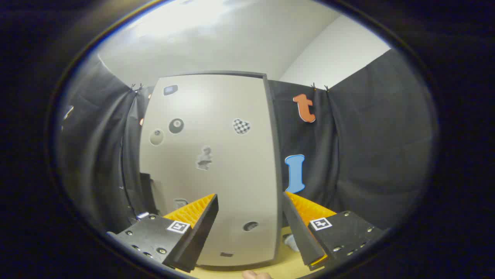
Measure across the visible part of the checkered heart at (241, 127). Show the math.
Real size ≈ 5.4 cm
Endpoints: (232, 124), (250, 130)
Size in pixels = √((250 - 232)² + (130 - 124)²) = 19 px
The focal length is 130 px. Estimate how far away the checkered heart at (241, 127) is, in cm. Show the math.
Depth = focal length × real size / size in pixels = 130 × 5.4 / 19 = 36.9 cm
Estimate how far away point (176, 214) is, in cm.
8.3
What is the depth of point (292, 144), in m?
0.915
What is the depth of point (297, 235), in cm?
7.5
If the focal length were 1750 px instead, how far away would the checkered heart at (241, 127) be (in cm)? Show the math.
Depth = focal length × real size / size in pixels = 1750 × 5.4 / 19 = 497.4 cm
